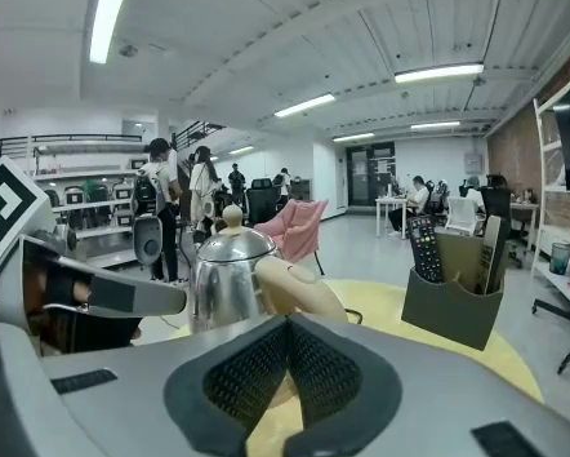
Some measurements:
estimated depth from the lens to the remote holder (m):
0.25
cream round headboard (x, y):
cream round headboard not found
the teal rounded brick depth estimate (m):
not in this picture
